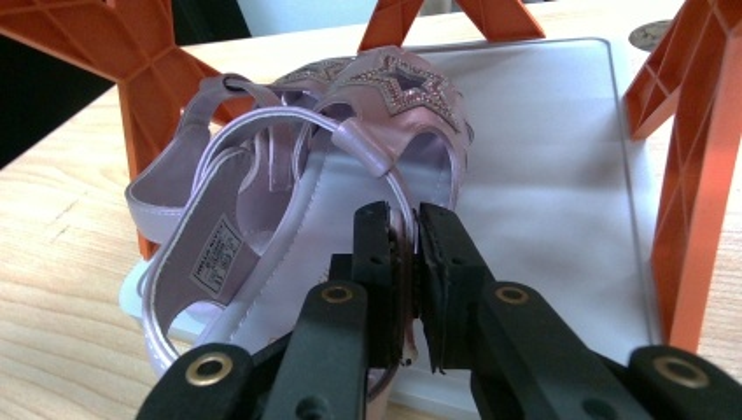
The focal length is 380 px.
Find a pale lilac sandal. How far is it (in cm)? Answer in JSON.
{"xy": [385, 135], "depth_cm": 11.6}
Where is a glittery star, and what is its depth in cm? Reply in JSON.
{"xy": [410, 86], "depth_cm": 13.9}
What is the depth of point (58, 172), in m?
0.331
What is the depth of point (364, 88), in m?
0.130
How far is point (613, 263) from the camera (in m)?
0.143
